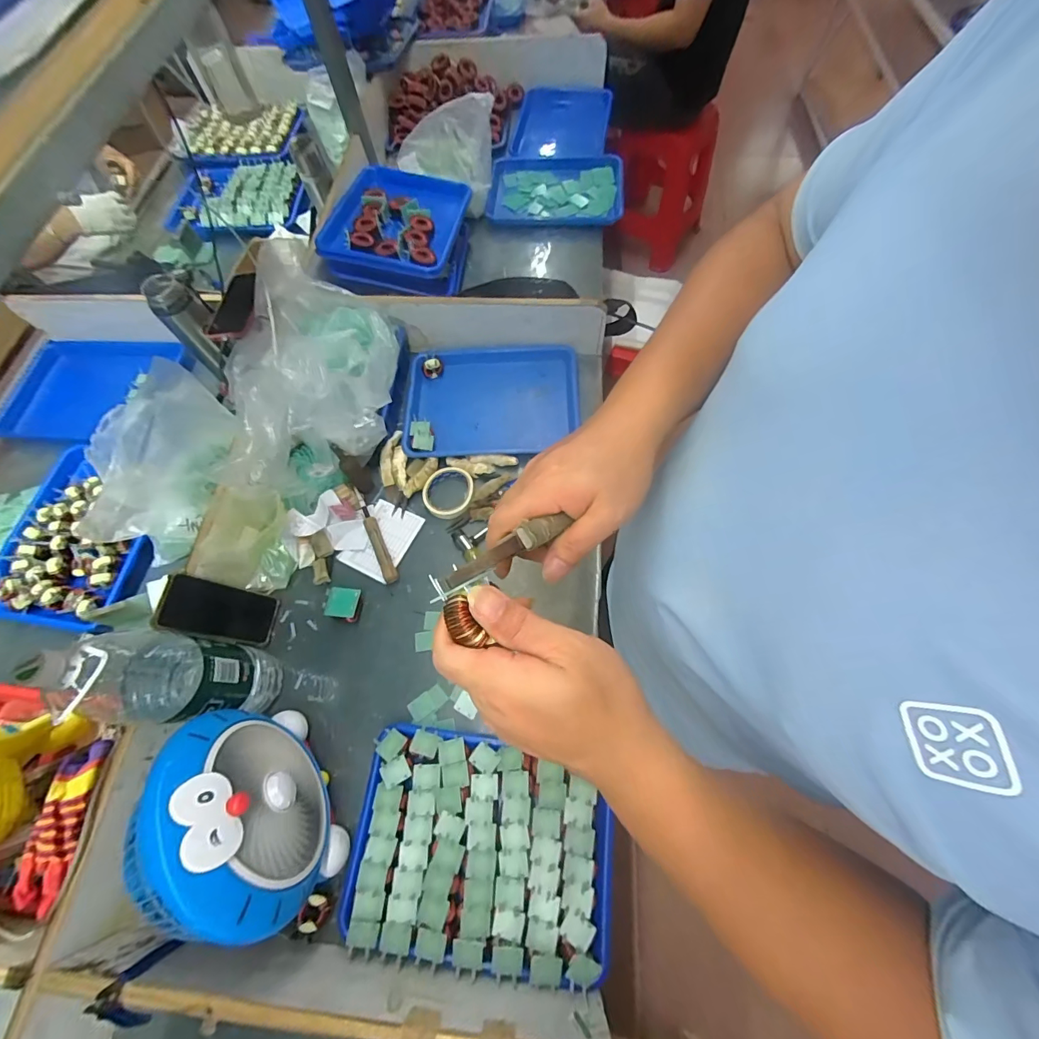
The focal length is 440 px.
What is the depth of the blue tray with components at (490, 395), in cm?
87.2
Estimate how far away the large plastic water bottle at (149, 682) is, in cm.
55.0
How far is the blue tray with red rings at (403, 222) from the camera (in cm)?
92.4
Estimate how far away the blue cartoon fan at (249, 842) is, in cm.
51.0
